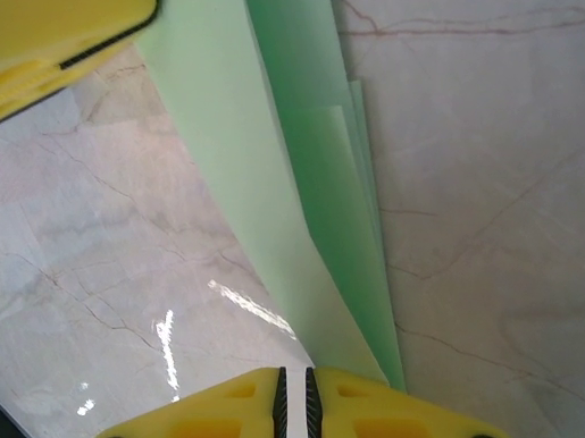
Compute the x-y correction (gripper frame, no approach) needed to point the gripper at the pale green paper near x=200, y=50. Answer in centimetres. 1.8 cm to the left / 6.5 cm up
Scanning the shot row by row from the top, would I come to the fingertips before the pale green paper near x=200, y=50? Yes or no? No
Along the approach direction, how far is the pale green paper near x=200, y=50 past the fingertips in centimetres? 1.8 cm
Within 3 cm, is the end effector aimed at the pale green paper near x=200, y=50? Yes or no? No
